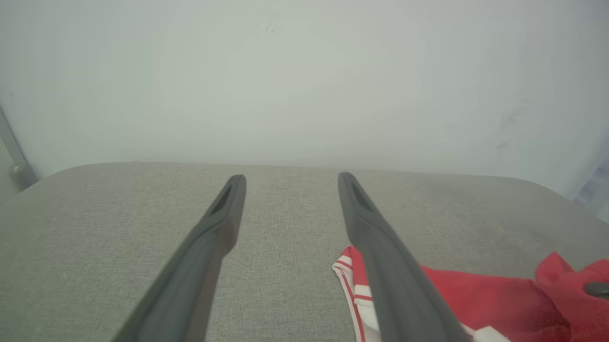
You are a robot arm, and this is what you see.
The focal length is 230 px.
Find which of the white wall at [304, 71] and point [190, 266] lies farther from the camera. the white wall at [304, 71]
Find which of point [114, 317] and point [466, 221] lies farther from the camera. point [466, 221]
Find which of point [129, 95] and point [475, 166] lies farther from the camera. point [475, 166]
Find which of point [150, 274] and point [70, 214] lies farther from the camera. point [70, 214]
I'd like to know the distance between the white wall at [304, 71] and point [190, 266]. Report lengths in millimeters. 572 mm
